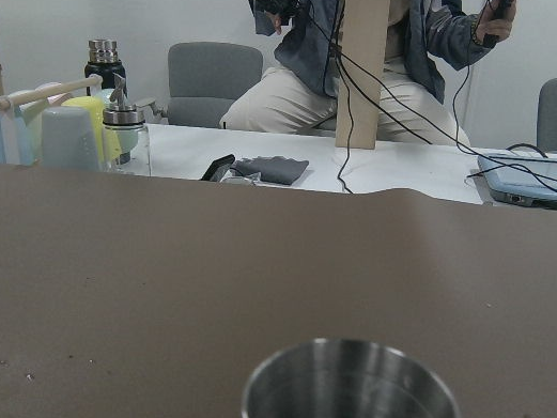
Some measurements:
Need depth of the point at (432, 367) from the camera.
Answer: Somewhere near 29.3 cm.
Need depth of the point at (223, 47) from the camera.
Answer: Somewhere near 225.2 cm.
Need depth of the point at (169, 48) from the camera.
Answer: Somewhere near 242.4 cm.
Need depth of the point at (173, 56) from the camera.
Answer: Somewhere near 228.9 cm.
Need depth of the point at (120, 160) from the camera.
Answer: Somewhere near 65.3 cm.
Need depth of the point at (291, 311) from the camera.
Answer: Somewhere near 34.4 cm.
